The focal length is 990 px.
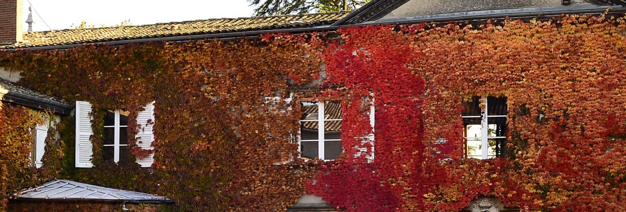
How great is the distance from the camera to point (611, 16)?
1782 centimetres

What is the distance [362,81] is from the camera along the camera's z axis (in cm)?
1838

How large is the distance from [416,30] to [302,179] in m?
3.42

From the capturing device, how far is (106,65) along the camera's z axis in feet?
63.2

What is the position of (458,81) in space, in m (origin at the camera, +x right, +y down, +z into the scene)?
(2.58, -0.43, 18.04)

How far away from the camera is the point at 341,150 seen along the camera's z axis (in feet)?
61.0

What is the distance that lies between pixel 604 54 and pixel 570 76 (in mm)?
670

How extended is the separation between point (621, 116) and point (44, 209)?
1006 cm

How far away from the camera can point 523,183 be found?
17.6 meters

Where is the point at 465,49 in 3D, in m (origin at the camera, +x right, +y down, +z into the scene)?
(2.70, -1.01, 18.08)

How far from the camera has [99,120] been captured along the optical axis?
19116mm

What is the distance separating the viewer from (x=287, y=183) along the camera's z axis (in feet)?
60.2

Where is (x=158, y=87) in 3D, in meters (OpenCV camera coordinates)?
(-2.98, -0.36, 18.92)

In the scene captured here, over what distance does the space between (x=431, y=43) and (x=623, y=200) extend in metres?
4.23

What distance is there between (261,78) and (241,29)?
1.05 metres

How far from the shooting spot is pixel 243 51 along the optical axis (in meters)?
18.7

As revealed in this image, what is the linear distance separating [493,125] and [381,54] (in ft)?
7.79

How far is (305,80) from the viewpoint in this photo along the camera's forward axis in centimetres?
1856
